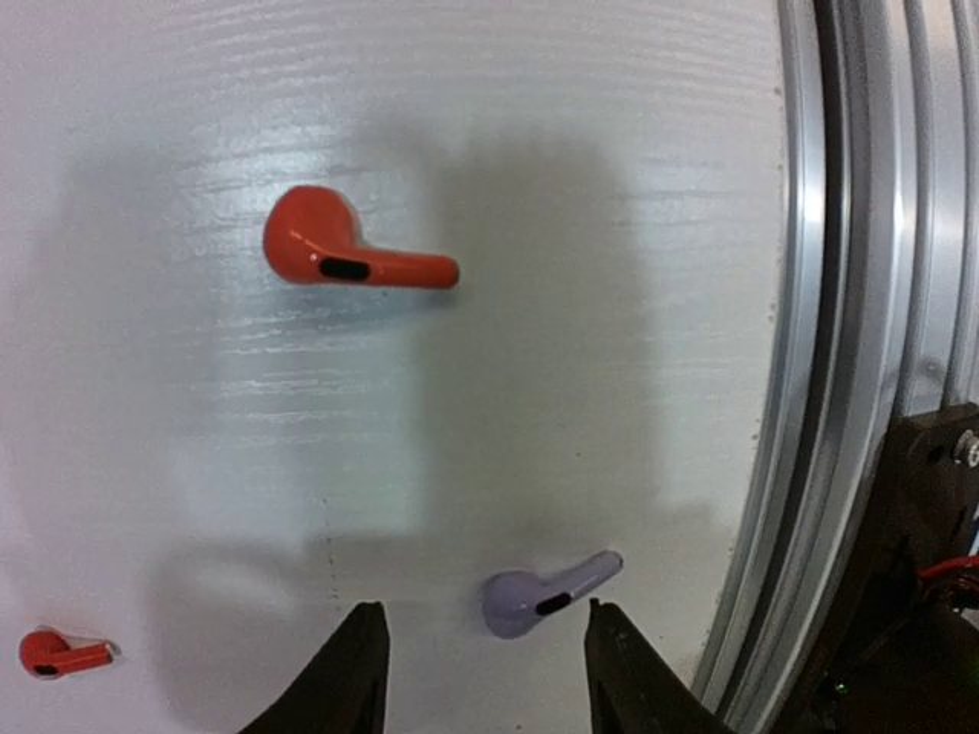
Move the end effector until it points at the tiny red-orange plastic earbud located at (311, 228) — how far in each direction, sideways and vertical? A rough figure will do. left: 1 inch, up: 3 inches
What distance separates the pale lavender earbud located at (517, 600) from the camera? A rough figure will do. 4 inches
